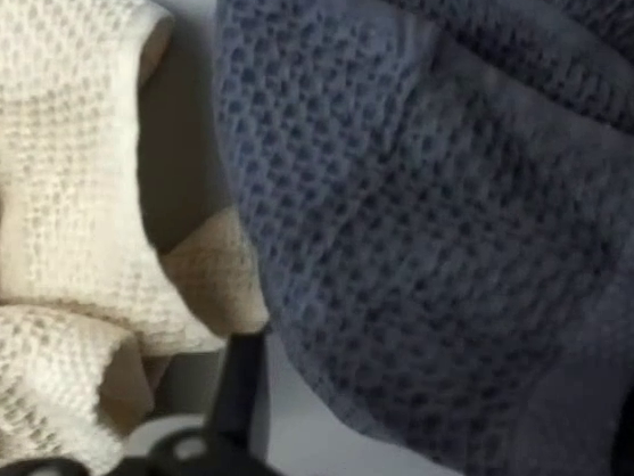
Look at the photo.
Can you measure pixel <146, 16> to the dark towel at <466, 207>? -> 10.8 centimetres
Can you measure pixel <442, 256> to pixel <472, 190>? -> 1.5 centimetres
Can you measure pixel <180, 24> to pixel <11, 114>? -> 5.6 centimetres
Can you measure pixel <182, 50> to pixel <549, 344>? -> 14.4 centimetres
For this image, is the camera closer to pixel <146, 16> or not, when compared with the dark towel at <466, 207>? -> no
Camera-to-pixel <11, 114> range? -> 24.9 centimetres
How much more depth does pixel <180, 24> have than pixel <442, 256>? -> 8.1 centimetres
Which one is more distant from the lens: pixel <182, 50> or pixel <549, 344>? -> pixel <182, 50>
